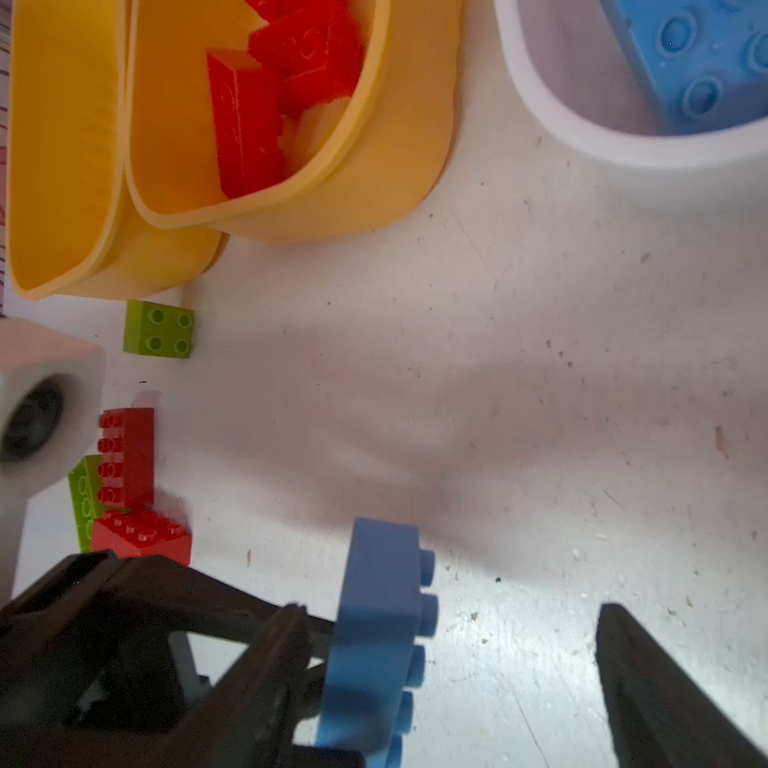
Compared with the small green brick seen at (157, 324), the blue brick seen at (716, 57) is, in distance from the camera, closer.
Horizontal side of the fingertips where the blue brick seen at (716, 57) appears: right
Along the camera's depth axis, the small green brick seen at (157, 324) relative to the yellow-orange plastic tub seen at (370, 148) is farther.
